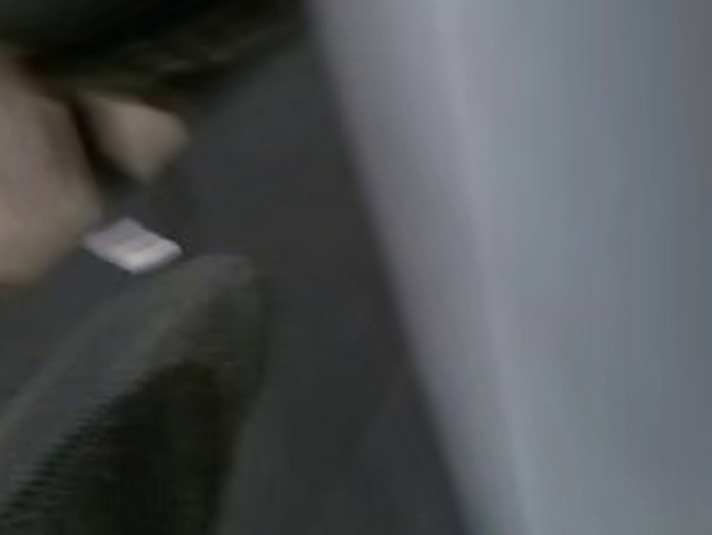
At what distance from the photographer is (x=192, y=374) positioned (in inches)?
3.10

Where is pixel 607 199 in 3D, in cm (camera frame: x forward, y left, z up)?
(4.9, -1.5, 0.4)

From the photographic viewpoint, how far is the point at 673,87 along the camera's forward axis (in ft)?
0.152

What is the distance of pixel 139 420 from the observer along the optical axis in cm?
7.5

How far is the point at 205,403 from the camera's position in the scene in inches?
3.11

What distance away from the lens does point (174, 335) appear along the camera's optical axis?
76mm

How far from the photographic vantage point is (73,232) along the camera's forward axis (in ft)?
1.294

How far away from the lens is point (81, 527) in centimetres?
7.0

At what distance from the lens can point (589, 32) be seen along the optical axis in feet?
0.150

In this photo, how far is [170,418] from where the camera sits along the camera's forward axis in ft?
0.253
